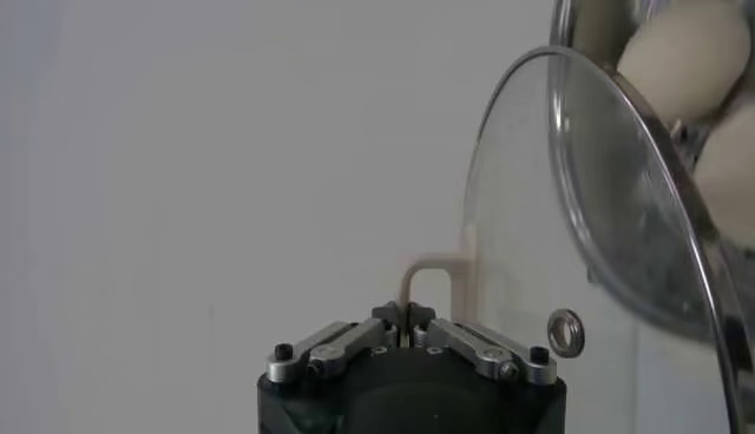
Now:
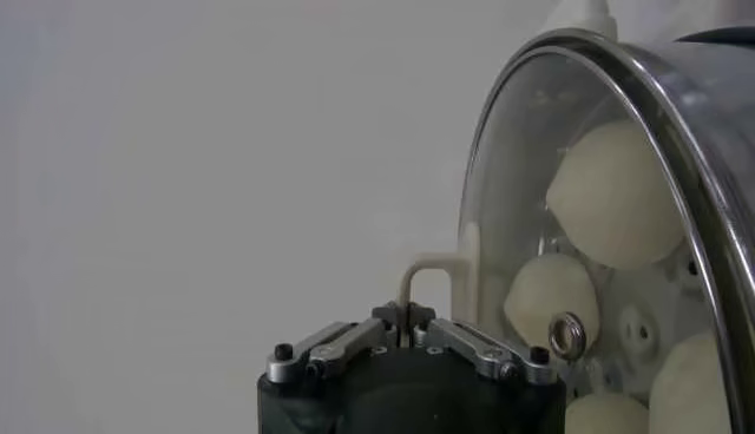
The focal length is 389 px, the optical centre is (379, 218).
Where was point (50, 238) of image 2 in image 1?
[100, 109]
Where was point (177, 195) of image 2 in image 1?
[222, 58]
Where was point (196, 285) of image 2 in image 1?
[249, 152]
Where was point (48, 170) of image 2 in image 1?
[89, 36]
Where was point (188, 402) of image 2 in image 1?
[250, 268]
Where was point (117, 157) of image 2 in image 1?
[157, 19]
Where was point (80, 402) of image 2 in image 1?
[148, 270]
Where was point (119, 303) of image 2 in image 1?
[175, 173]
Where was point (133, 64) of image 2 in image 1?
out of view
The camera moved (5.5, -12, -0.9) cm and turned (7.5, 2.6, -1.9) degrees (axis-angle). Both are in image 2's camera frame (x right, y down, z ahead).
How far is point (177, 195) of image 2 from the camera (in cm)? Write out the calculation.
Match in image 1: (222, 58)
Lens distortion: small
Corrected for the turn = (222, 58) rotated by (-7.5, -2.6, 1.9) degrees = (213, 107)
Disparity in y = 107 - 195 = -88 px
Pixels from centre = 107 - 218 = -111 px
Depth = (focal length * move down - pixels from centre * move ahead) / disparity = (389 * (-12) - (-111) * (-0.9)) / (-88) = (-4668 - 99.9) / (-88) = -4767.9 / (-88) = 54.2 cm
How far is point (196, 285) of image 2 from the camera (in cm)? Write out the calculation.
Match in image 1: (249, 152)
Lens distortion: small
Corrected for the turn = (249, 152) rotated by (-7.5, -2.6, 1.9) degrees = (233, 198)
Disparity in y = 198 - 285 = -87 px
Pixels from centre = 198 - 218 = -20 px
Depth = (focal length * move down - pixels from centre * move ahead) / disparity = (389 * (-12) - (-20) * (-0.9)) / (-87) = (-4668 - 18) / (-87) = -4686 / (-87) = 53.9 cm
